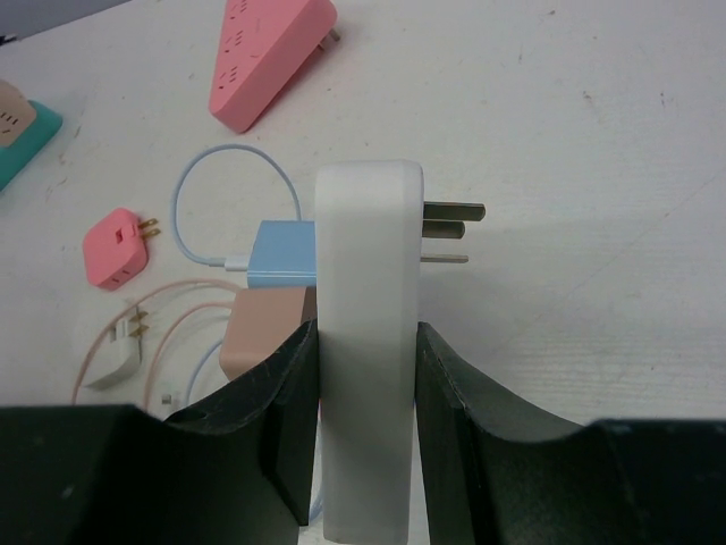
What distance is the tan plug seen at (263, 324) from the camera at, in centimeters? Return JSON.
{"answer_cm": 17.9}
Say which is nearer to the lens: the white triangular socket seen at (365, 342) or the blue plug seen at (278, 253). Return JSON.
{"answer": "white triangular socket"}
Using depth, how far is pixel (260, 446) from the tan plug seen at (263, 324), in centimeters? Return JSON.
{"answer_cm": 11.4}
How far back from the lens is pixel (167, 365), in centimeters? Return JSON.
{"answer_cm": 33.7}
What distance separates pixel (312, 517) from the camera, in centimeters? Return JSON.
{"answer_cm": 25.8}
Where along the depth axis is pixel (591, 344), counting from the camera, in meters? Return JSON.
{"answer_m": 0.235}
